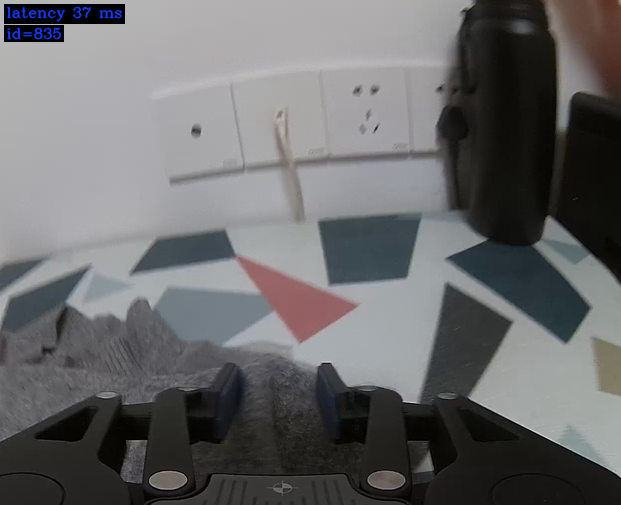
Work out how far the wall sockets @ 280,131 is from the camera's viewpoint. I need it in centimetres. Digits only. 35.1
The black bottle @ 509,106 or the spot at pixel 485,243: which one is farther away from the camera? spot at pixel 485,243
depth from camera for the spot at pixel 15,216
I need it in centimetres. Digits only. 38.2
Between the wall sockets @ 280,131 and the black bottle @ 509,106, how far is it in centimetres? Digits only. 21.6
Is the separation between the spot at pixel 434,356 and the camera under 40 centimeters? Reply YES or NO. YES
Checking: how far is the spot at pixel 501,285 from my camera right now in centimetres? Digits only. 26.0
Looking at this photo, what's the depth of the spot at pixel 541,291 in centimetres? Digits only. 24.8
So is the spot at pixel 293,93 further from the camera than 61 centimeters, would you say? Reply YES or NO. NO
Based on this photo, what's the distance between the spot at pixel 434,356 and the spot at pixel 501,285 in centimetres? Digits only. 9.8
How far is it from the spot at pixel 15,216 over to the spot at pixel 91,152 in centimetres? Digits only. 16.7
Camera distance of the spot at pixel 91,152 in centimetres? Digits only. 35.4
